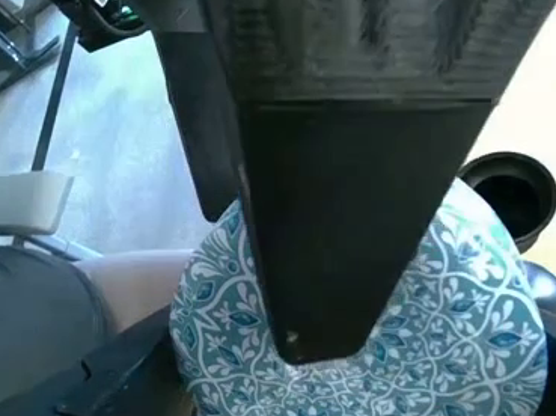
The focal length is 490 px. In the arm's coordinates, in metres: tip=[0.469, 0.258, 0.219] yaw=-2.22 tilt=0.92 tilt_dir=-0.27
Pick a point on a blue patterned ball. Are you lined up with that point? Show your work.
Blue patterned ball: at (419, 364)
Spot straight below the gripper: (355, 311)
Gap right in the picture ≈ 0.020 m
Gap up in the picture ≈ -0.018 m
Picture right, in the arm's axes = (cos(yaw), sin(yaw)) = (cos(-2.22), sin(-2.22)) = (-0.605, -0.797)
Picture up, in the arm's axes = (-sin(yaw), cos(yaw)) = (0.797, -0.605)
Move = gap right · picture right + gap up · picture up = 0.020 · (-0.605, -0.797) + (-0.018) · (0.797, -0.605) = (-0.026, -0.005) m
Target = tip + move = (0.469, 0.258) + (-0.026, -0.005) = (0.443, 0.253) m
Length of the move = √((-0.026)² + (-0.005)²) = 0.026 m
Lined up (within 0.02 m)? 0.026 ≥ 0.02, so no
